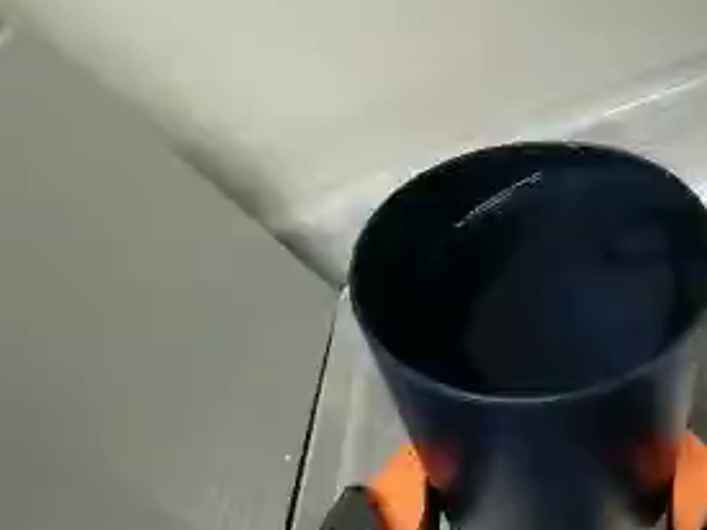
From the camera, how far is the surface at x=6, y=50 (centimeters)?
roughly 43.6 cm
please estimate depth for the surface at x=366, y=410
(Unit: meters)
roughly 0.540 m
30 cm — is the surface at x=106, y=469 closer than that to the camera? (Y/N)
N
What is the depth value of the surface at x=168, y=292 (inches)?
roughly 18.5 in
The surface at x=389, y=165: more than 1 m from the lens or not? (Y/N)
N
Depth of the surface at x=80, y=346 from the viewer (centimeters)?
roughly 41.1 cm
